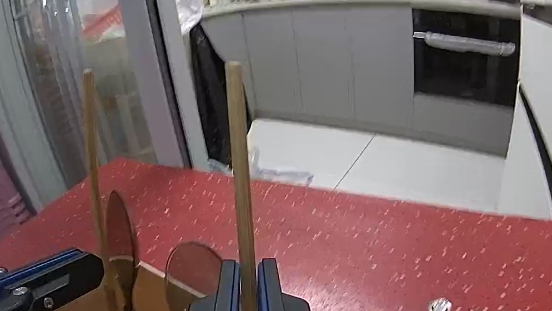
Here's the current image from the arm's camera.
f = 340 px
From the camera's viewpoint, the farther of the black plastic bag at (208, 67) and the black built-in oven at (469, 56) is the black built-in oven.
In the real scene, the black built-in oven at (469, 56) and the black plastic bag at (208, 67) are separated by 128.0 cm, point to point.
